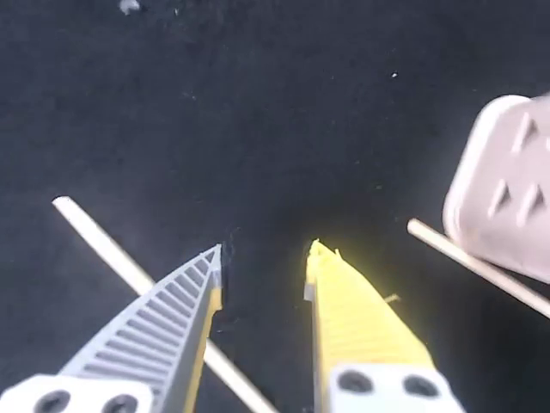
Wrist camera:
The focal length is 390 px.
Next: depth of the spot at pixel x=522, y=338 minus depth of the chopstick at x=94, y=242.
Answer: About 2.7 cm further away.
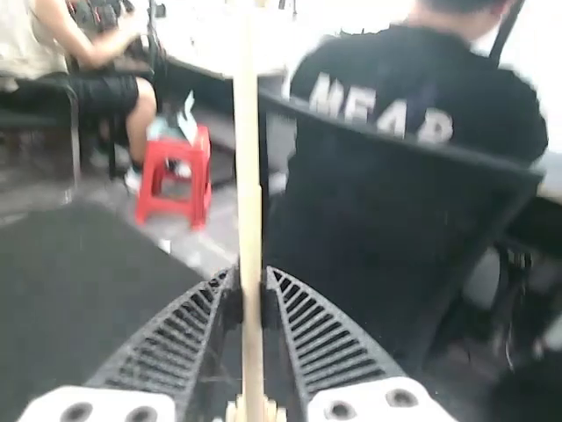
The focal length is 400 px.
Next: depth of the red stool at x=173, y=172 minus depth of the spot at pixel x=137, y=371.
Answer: About 151.2 cm further away.
